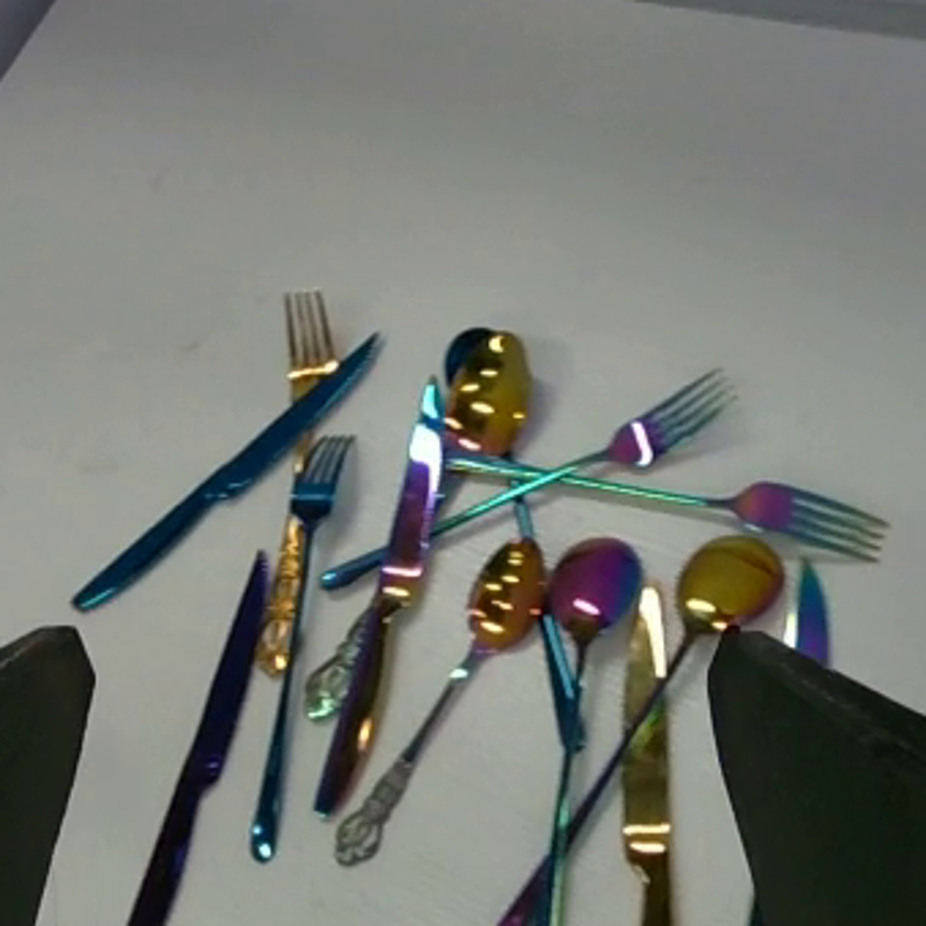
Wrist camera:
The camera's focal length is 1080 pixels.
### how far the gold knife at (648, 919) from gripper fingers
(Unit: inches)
Measured from the fingertips, the gold knife at (648, 919) is 12.6 in away.

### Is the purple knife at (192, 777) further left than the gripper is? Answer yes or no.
Yes

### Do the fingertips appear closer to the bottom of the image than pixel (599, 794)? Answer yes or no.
No.

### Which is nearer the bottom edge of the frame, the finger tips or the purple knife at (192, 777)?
The purple knife at (192, 777) is nearer the bottom of the frame than the finger tips.

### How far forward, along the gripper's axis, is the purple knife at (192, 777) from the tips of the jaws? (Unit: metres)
Along where the gripper points, the separation between its tips and the purple knife at (192, 777) is 0.152 m.

